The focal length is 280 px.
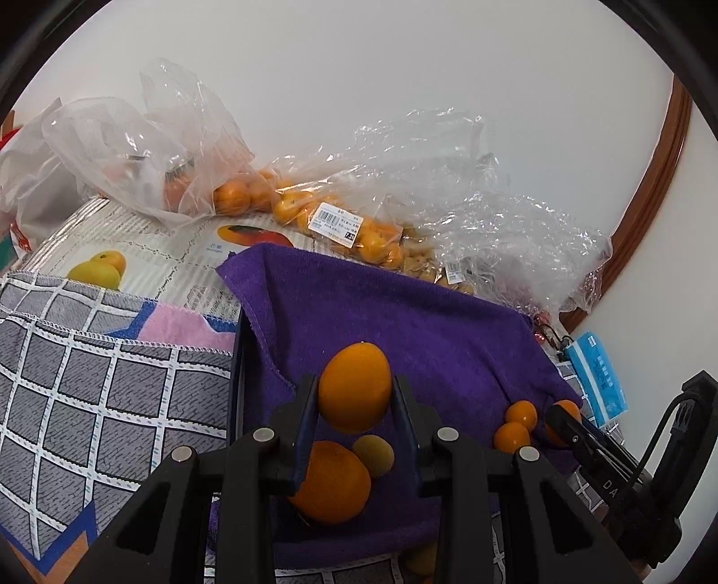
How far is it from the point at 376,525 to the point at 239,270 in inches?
7.12

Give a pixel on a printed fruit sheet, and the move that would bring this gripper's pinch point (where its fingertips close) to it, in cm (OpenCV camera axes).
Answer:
(148,256), offset (-17.8, -8.3, 5.6)

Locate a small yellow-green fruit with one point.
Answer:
(374, 455)

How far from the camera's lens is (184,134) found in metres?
0.145

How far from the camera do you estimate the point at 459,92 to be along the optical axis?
0.891ft

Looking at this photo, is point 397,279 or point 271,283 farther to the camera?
point 397,279

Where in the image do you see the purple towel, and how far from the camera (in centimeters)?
[404,328], 25.4 centimeters

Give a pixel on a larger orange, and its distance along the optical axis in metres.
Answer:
(332,483), 0.098 metres

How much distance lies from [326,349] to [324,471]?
0.348 feet

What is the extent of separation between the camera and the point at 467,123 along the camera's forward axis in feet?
0.758

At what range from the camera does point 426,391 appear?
0.679 feet

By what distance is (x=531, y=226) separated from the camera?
0.283 m

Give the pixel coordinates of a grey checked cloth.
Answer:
(90, 395)

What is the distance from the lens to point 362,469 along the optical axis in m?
0.110

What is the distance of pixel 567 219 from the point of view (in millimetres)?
240

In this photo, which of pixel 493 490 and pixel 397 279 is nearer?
pixel 493 490

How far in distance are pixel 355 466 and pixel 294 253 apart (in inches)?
6.33

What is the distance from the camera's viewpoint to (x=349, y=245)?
0.977 ft

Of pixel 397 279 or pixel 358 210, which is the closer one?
pixel 397 279

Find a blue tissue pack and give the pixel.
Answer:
(597, 380)

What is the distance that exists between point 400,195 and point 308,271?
175 mm

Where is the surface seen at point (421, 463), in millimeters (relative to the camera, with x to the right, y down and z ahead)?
(19, 44, 69)

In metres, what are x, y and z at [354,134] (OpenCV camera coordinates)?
(0.000, -0.206, 0.273)
